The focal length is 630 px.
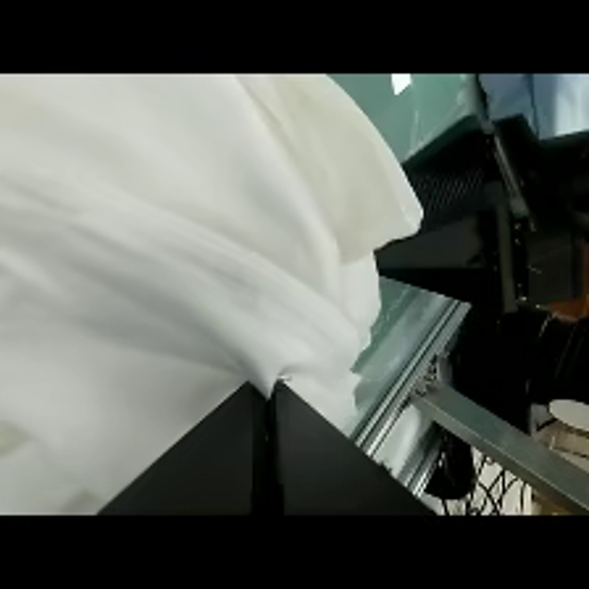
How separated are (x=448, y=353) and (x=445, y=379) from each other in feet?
0.083

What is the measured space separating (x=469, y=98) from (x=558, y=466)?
311 millimetres

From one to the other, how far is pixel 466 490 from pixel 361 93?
1.516 feet

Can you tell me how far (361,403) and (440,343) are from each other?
0.134 metres

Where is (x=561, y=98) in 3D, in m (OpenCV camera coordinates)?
(0.257, -0.185, 0.566)

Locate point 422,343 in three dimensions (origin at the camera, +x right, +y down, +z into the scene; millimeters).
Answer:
(131, 34, 560)

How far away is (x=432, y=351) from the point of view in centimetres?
57.2

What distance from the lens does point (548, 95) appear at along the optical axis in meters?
0.561

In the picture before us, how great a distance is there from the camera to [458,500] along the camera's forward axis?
0.693 metres

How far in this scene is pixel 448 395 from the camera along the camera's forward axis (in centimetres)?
56.6

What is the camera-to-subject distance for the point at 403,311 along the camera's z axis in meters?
0.517

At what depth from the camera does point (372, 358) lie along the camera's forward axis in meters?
0.491

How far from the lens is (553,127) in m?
0.568

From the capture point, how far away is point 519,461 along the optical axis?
509 millimetres

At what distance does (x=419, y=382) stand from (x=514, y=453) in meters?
0.096

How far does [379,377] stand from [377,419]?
3.5 centimetres

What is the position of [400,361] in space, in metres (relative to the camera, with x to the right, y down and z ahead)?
(0.106, 0.048, 0.532)

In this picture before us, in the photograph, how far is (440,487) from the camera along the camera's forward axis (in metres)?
0.665
